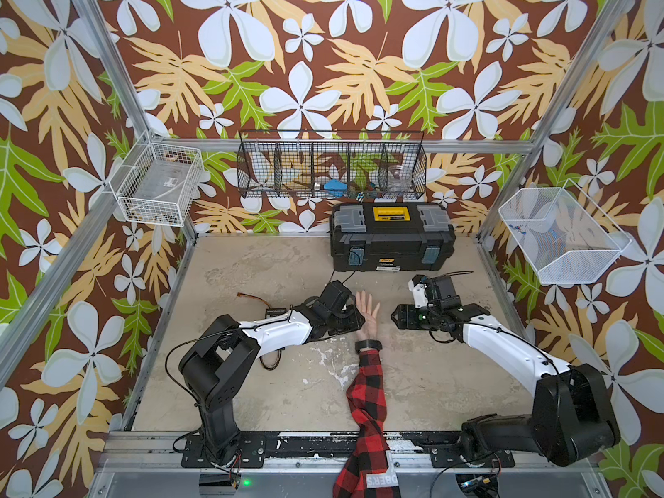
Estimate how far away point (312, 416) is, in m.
0.811
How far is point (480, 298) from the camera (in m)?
1.048
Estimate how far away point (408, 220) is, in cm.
103.3
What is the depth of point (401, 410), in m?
0.826
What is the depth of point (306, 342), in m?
0.669
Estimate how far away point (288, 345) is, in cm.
61.5
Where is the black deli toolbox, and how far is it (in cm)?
(364, 237), 98.7 cm
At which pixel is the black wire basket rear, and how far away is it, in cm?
(313, 163), 98.4 cm
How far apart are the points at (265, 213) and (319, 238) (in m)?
0.237
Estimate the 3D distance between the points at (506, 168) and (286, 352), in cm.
95.5
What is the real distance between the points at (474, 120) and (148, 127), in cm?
97.8
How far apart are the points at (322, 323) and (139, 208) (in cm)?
55.5
